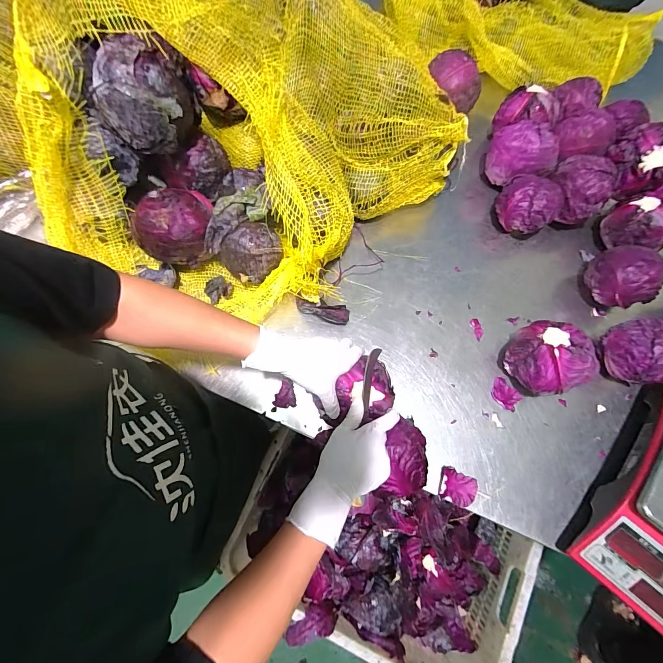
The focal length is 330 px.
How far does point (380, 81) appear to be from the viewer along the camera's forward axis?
1.866 feet

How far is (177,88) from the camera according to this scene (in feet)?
1.604

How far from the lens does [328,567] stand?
2.082 ft

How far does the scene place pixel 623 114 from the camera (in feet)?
2.174

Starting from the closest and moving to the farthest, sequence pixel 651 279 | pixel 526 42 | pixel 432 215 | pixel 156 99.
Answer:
pixel 156 99
pixel 651 279
pixel 432 215
pixel 526 42

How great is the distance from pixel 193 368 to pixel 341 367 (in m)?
0.266

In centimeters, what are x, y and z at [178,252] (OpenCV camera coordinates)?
(-24.9, -12.8, 53.3)

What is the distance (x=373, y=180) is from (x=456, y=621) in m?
0.925

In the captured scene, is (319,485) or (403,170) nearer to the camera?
(319,485)

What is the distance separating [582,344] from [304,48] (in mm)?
693

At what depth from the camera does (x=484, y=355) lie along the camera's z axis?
57.4cm

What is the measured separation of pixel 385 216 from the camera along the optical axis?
2.207ft

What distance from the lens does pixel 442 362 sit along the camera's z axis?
1.864ft

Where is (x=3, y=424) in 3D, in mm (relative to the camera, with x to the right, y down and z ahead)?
(-204, 58, 204)

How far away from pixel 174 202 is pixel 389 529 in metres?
0.722

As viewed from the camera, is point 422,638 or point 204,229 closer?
point 204,229

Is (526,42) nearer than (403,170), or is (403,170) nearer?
(403,170)

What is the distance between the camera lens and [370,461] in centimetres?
39.1

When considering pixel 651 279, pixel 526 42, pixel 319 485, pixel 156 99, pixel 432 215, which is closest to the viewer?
pixel 319 485

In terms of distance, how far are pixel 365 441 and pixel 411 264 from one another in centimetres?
36.8

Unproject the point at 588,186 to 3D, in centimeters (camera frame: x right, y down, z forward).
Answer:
(45.5, -25.8, 58.2)

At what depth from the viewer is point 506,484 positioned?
0.498 metres

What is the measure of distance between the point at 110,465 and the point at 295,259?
15.72 inches
